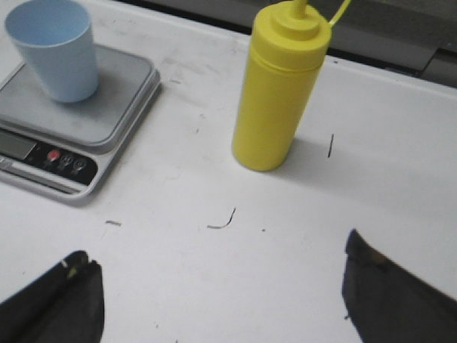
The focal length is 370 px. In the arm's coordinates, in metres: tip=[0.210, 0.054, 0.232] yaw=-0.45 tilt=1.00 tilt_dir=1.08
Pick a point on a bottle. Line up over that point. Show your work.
Bottle: pixel (291, 35)
Where the gripper would land: below the image
Error right in the image ≈ 0.060 m
Error up in the image ≈ 0.201 m
Image right, in the arm's axes = (cos(yaw), sin(yaw)) = (cos(-0.45), sin(-0.45)) = (0.900, -0.435)
Image up, in the arm's axes = (-sin(yaw), cos(yaw)) = (0.435, 0.900)
Move = error right · image right + error up · image up = 0.060 · (0.900, -0.435) + 0.201 · (0.435, 0.900) = (0.141, 0.155) m
New position = tip + move = (0.210, 0.054) + (0.141, 0.155) = (0.351, 0.209) m
Length of the move = √(0.141² + 0.155²) = 0.210 m
Lined up already (within 0.02 m)? 0.210 ≥ 0.02, so no
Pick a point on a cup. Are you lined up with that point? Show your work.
Cup: pixel (50, 32)
Where the gripper would land: below the image
Error right in the image ≈ -0.159 m
Error up in the image ≈ 0.295 m
Image right, in the arm's axes = (cos(yaw), sin(yaw)) = (cos(-0.45), sin(-0.45)) = (0.900, -0.435)
Image up, in the arm's axes = (-sin(yaw), cos(yaw)) = (0.435, 0.900)
Move = error right · image right + error up · image up = -0.159 · (0.900, -0.435) + 0.295 · (0.435, 0.900) = (-0.015, 0.335) m
New position = tip + move = (0.210, 0.054) + (-0.015, 0.335) = (0.195, 0.389) m
Length of the move = √((-0.015)² + 0.335²) = 0.335 m
Lined up (within 0.02 m)? 0.335 ≥ 0.02, so no
